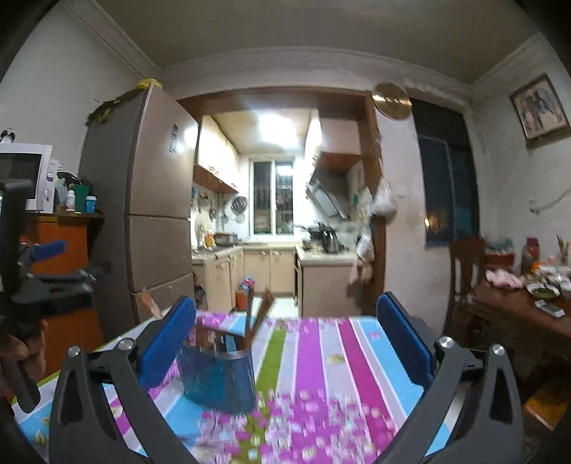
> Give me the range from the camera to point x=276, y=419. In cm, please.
Measured from the camera, point x=276, y=419 is 27.2 centimeters away.
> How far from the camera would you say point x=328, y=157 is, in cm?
Along the camera's viewing axis, point x=328, y=157 is 184.1 centimeters out.
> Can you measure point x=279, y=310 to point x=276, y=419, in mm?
The straight-line distance between point x=279, y=310 and point x=276, y=419 is 2467 millimeters.
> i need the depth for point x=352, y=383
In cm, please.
Along the camera's viewing axis, point x=352, y=383 is 36.2 centimeters out.
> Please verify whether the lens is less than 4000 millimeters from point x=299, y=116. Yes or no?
yes
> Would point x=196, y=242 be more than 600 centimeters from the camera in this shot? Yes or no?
no
